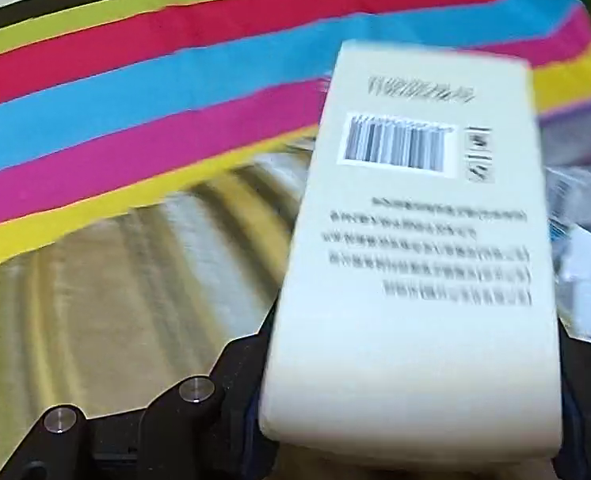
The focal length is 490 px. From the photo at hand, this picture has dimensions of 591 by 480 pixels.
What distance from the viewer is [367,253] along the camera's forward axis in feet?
0.278

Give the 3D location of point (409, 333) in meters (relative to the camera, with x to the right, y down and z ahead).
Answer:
(0.019, 0.016, 0.079)

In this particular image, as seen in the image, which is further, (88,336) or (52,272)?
(52,272)

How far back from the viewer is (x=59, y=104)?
0.939 ft

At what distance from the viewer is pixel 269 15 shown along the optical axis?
14.14 inches

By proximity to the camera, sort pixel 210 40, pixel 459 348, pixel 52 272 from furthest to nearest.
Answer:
pixel 210 40, pixel 52 272, pixel 459 348

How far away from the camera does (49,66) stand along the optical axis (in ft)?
1.009

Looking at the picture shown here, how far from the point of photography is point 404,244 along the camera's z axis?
0.084 m

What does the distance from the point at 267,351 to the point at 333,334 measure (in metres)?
0.017

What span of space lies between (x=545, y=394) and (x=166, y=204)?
0.151 meters

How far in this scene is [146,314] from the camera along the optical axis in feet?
0.458

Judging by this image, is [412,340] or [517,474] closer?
[412,340]

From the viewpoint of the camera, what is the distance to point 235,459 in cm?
7.5

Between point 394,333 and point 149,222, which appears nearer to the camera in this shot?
point 394,333

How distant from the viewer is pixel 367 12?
14.79 inches

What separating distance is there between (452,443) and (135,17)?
37.7 centimetres

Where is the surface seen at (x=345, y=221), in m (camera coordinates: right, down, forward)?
(0.009, -0.003, 0.088)

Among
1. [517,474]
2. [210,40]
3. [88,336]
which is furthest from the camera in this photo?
[210,40]

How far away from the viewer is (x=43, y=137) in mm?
269

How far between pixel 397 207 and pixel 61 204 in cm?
21.5

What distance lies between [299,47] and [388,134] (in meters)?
0.269

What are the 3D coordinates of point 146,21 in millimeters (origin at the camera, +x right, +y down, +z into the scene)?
(-125, -163, 344)

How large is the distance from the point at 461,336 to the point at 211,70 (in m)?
0.282
